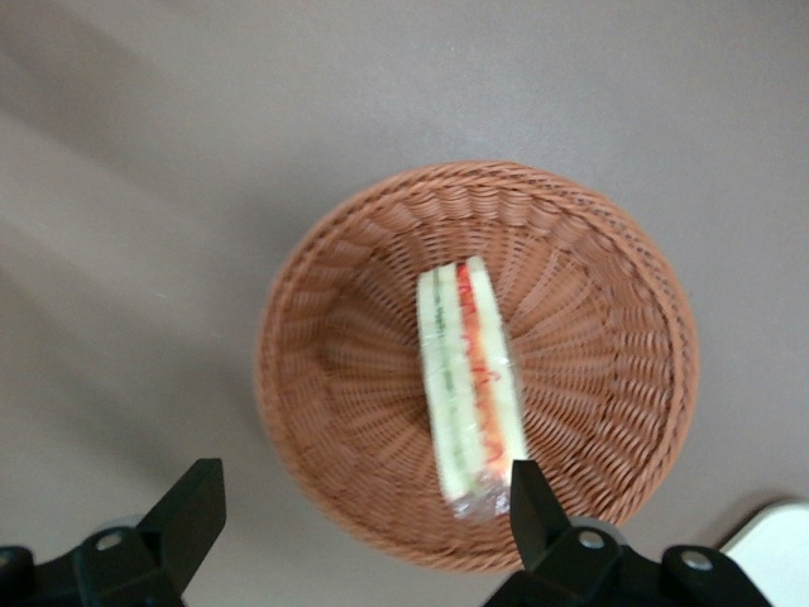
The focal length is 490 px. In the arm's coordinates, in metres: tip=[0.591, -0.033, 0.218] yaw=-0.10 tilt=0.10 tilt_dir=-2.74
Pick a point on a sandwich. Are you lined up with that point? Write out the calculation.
Sandwich: at (470, 387)
Where the gripper would land: (412, 323)
Error right in the picture ≈ 0.038 m
Error up in the picture ≈ -0.019 m
Picture right, in the arm's axes = (cos(yaw), sin(yaw)) = (cos(-0.10), sin(-0.10)) = (0.995, -0.100)
Picture up, in the arm's axes = (-sin(yaw), cos(yaw)) = (0.100, 0.995)
Move = error right × picture right + error up × picture up = 0.038 × (0.995, -0.100) + (-0.019) × (0.100, 0.995) = (0.036, -0.023) m
Goal = tip + move = (0.591, -0.033) + (0.036, -0.023) = (0.627, -0.056) m
Distance to move = √(0.036² + (-0.023)²) = 0.043 m
Lined up (within 0.02 m)? 0.043 ≥ 0.02, so no
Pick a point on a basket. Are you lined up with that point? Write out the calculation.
Basket: at (316, 292)
Where the gripper would land: (412, 323)
Error right in the picture ≈ -0.067 m
Error up in the picture ≈ 0.025 m
Picture right, in the arm's axes = (cos(yaw), sin(yaw)) = (cos(-0.10), sin(-0.10)) = (0.995, -0.100)
Picture up, in the arm's axes = (-sin(yaw), cos(yaw)) = (0.100, 0.995)
Move = error right × picture right + error up × picture up = -0.067 × (0.995, -0.100) + 0.025 × (0.100, 0.995) = (-0.064, 0.032) m
Goal = tip + move = (0.591, -0.033) + (-0.064, 0.032) = (0.527, -0.001) m
Distance to move = √((-0.064)² + 0.032²) = 0.072 m
Lined up (within 0.02 m)? 0.072 ≥ 0.02, so no
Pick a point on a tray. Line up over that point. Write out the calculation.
Tray: at (778, 533)
Where the gripper would land: (412, 323)
Error right in the picture ≈ 0.290 m
Error up in the picture ≈ -0.177 m
Picture right, in the arm's axes = (cos(yaw), sin(yaw)) = (cos(-0.10), sin(-0.10)) = (0.995, -0.100)
Picture up, in the arm's axes = (-sin(yaw), cos(yaw)) = (0.100, 0.995)
Move = error right × picture right + error up × picture up = 0.290 × (0.995, -0.100) + (-0.177) × (0.100, 0.995) = (0.271, -0.205) m
Goal = tip + move = (0.591, -0.033) + (0.271, -0.205) = (0.862, -0.238) m
Distance to move = √(0.271² + (-0.205)²) = 0.340 m
Already lined up (within 0.02 m)? 0.340 ≥ 0.02, so no
